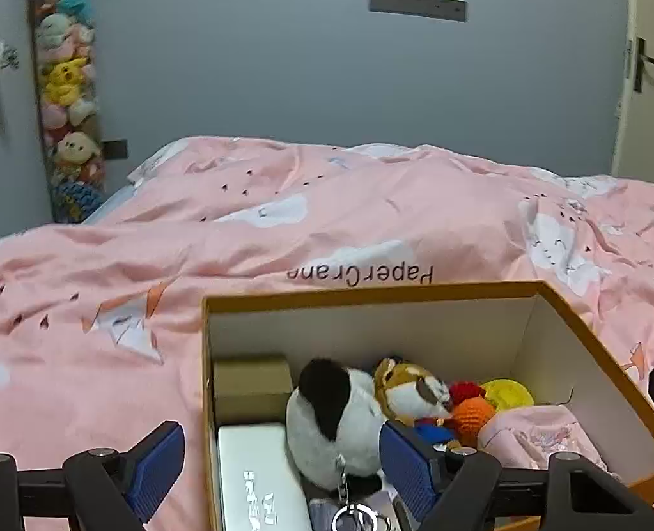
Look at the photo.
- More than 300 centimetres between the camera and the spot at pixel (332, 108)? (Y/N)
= N
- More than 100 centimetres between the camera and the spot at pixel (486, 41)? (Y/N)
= Y
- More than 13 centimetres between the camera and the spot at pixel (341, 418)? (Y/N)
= Y
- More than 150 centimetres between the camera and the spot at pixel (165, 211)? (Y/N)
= N
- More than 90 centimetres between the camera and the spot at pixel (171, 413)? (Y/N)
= N
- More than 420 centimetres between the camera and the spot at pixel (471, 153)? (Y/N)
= N
